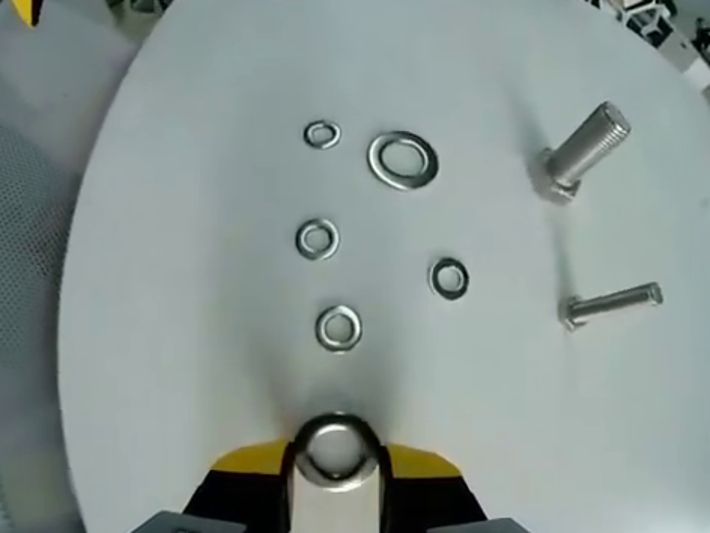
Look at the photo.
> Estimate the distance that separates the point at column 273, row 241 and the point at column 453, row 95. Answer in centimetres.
13.7
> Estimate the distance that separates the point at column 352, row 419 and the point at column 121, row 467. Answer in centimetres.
11.7
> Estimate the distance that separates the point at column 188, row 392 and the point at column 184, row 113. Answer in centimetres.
15.6
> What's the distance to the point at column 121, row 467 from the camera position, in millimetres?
99
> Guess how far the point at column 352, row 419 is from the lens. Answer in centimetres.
11.4
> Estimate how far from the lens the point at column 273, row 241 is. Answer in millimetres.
135
